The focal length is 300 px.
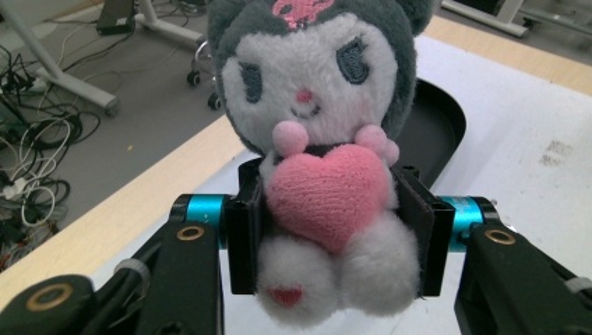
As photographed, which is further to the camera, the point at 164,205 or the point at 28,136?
the point at 28,136

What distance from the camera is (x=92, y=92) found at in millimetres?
1385

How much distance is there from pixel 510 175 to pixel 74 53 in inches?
84.54

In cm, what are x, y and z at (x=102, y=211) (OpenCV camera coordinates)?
(-22.4, 5.3, 34.9)

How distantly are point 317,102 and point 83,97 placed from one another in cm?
169.0

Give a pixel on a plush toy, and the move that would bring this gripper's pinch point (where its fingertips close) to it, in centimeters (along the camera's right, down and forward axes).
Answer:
(321,140), offset (-0.5, -1.2, -4.6)

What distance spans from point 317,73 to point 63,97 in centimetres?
183.3

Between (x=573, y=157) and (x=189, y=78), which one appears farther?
(x=189, y=78)

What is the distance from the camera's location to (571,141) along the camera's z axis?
14.52 inches

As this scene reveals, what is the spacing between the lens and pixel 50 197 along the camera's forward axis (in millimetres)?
1111

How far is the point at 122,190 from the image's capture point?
36.5cm

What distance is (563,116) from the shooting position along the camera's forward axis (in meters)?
0.394

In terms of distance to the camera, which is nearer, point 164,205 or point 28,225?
point 164,205

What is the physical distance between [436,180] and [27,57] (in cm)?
214.6

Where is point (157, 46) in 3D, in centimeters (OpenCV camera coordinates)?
(-79.8, -69.1, 173.9)

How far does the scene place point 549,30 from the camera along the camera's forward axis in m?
1.712

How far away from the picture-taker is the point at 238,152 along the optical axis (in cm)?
39.3

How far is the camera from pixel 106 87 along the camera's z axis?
1519mm
